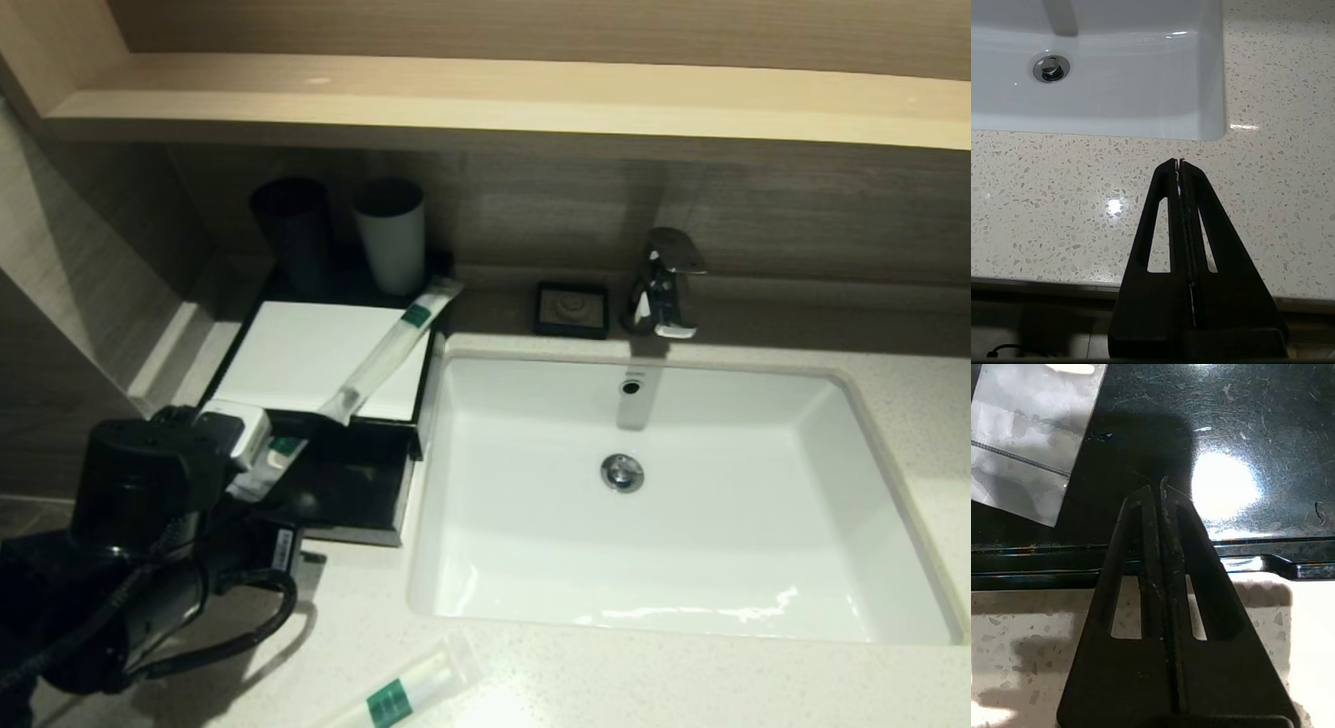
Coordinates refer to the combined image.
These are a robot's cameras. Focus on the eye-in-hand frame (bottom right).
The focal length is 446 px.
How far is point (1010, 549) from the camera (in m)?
0.156
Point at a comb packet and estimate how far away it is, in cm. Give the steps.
Position in the image: (1022, 416)
Opposite edges: (981, 364), (1096, 400)
Size in the image = sqrt((1096 - 981)**2 + (400 - 364)**2) = 121 px
Physical size ~ 4.1 cm
Depth = focal length * physical size / size in the image = 446 * 4.1 / 121 = 15.1 cm
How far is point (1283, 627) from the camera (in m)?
0.156
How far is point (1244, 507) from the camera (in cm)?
14.9
